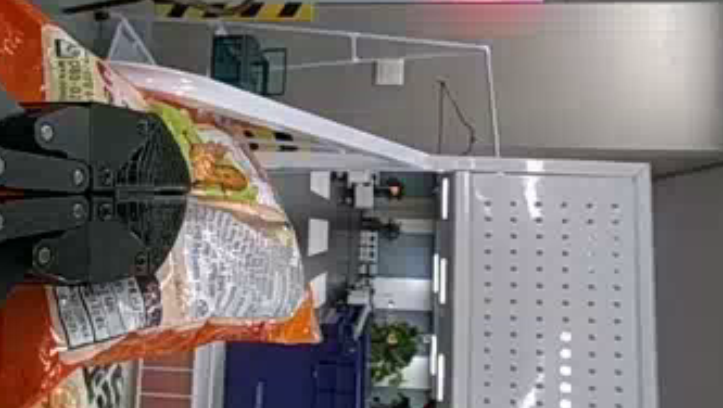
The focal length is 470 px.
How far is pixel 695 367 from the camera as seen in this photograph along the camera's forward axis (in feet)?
7.72

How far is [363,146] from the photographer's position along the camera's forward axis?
381 mm

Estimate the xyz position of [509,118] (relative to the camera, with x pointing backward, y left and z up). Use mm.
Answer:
(-2134, -663, 388)

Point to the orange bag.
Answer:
[231,270]

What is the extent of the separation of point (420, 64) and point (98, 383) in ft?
6.63

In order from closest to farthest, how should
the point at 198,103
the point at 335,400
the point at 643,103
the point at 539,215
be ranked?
the point at 198,103 → the point at 539,215 → the point at 335,400 → the point at 643,103

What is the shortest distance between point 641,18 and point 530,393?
7.359 feet

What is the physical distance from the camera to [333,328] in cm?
111.5

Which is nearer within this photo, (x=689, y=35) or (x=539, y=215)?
(x=539, y=215)

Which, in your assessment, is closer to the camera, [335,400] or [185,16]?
[335,400]

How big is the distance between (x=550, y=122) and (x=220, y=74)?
143.7 cm

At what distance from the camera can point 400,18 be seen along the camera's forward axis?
7.253 ft

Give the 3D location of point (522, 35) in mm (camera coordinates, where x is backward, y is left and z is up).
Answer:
(-2160, -736, 774)

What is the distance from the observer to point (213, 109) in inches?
10.84

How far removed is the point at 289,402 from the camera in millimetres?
1108

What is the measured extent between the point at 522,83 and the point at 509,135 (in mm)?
248

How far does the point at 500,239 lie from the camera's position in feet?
1.56

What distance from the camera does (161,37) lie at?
7.406 feet
